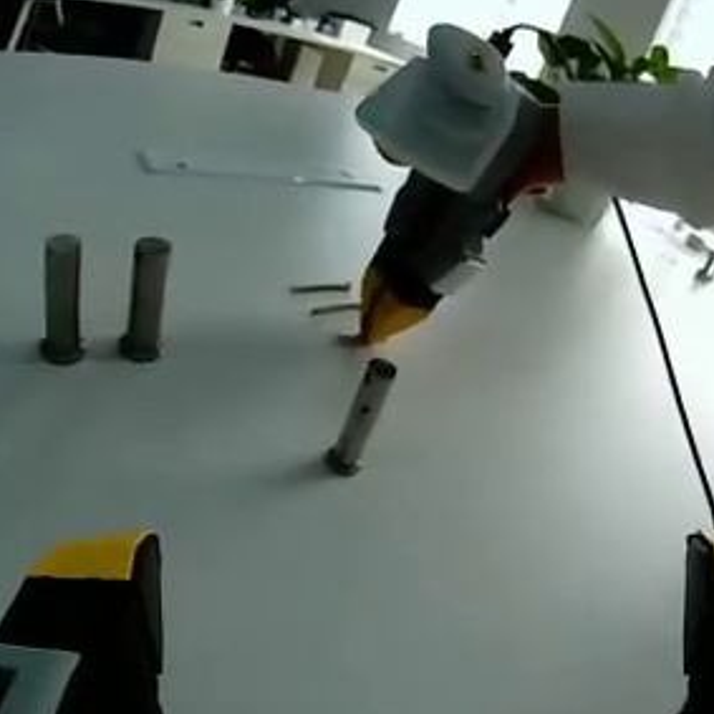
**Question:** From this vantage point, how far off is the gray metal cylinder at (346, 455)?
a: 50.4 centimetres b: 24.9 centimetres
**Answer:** b

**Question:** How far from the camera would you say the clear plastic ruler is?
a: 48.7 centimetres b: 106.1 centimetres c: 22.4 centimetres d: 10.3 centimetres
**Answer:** a

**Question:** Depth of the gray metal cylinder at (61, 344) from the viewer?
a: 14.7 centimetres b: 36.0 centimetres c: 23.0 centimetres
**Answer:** c

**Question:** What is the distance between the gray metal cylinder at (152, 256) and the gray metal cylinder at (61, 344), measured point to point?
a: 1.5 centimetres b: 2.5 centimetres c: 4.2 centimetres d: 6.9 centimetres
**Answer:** d

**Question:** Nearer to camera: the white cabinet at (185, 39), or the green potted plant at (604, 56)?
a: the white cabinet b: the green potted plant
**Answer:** b

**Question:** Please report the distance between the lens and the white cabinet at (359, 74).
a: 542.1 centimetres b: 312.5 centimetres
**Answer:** b

